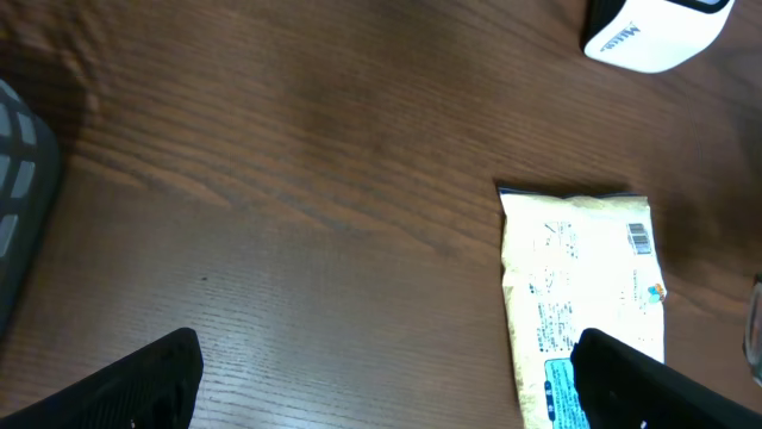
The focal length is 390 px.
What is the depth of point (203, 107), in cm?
27.9
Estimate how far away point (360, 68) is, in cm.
30.3
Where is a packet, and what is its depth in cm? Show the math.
Location: (584, 281)
Edges: (506, 309), (662, 306)
Size in the image = √((662 - 506)² + (309 - 306)²) = 156 px
Real size ≈ 11.8 cm
Distance = focal length × real size / size in the image = 390 × 11.8 / 156 = 29.5 cm
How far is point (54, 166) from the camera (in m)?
0.244
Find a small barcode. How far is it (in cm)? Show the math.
Location: (638, 234)
Edges: (635, 224), (643, 254)
Size in the image = √((643 - 635)² + (254 - 224)²) = 31 px
Real size ≈ 2.4 cm
Distance = focal length × real size / size in the image = 390 × 2.4 / 31 = 30.2 cm
